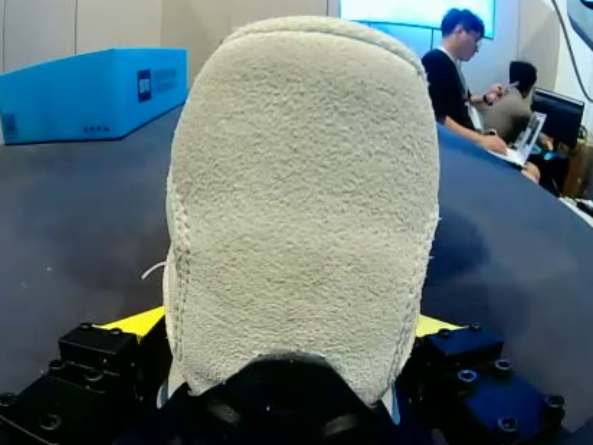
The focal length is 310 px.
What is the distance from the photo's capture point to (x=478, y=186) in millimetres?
325

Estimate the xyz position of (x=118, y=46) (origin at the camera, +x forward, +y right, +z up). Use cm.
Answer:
(193.8, -150.5, 146.3)

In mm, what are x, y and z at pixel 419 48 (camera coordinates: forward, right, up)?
(1675, 843, 1140)

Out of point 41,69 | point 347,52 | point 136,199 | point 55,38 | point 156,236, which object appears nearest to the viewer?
point 347,52

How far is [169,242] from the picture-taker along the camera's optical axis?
192 millimetres

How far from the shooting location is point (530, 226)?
24.5 centimetres

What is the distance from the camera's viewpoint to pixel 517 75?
144.9 cm

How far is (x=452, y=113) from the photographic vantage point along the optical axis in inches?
47.44

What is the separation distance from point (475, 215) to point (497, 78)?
2.238 meters

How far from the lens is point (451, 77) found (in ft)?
3.822

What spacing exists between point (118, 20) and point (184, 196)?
2.835 metres

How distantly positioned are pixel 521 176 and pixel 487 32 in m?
1.478

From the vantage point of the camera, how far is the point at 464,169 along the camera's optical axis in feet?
1.234

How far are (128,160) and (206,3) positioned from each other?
245.0cm

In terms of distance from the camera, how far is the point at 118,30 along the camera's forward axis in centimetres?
186.4

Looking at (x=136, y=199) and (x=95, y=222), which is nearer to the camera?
(x=95, y=222)

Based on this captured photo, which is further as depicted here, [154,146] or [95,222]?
[154,146]

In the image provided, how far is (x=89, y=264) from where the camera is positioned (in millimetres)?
161

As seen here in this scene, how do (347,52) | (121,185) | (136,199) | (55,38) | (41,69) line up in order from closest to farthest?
(347,52)
(136,199)
(121,185)
(41,69)
(55,38)

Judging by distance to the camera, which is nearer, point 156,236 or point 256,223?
point 256,223

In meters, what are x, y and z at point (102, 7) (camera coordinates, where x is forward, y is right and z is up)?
(1.648, -1.585, 1.729)

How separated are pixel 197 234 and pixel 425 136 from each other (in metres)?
0.046

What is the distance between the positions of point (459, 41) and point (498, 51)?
3.146 ft
